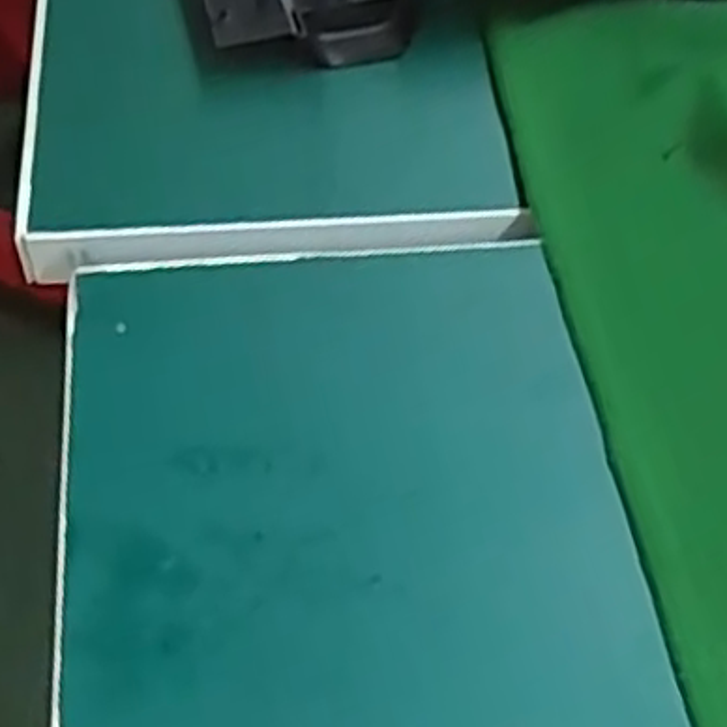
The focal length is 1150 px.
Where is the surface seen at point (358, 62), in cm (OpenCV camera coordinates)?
(-0.1, -9.5, 36.0)

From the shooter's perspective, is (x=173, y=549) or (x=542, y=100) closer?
(x=173, y=549)

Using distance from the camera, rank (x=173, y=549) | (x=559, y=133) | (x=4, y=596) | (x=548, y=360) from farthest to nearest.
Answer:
(x=4, y=596) → (x=559, y=133) → (x=548, y=360) → (x=173, y=549)

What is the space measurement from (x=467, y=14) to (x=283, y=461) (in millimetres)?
165

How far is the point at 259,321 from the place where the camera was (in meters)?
0.292

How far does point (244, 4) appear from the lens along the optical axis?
0.352m

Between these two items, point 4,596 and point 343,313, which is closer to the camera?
point 343,313

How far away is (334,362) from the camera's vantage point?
0.285 meters

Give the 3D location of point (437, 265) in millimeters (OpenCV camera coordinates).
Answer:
(20, -26, 306)

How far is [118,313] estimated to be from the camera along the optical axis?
0.290 meters

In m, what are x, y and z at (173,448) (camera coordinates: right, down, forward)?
(-0.044, 0.020, 0.270)

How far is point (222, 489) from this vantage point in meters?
0.264

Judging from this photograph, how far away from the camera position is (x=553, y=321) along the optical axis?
0.292 metres

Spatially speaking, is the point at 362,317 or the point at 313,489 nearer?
the point at 313,489

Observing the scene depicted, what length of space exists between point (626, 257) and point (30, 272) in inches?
6.51

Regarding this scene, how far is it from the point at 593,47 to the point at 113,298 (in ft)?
0.557

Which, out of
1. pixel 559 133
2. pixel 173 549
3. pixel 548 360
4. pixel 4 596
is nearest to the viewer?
pixel 173 549

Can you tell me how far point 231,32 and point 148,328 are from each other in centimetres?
10.9

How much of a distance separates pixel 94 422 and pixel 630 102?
187mm

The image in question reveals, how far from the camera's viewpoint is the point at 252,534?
0.259m

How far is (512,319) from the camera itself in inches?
11.44

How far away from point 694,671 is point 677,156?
157 millimetres

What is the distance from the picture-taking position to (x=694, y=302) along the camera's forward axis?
30.1 centimetres
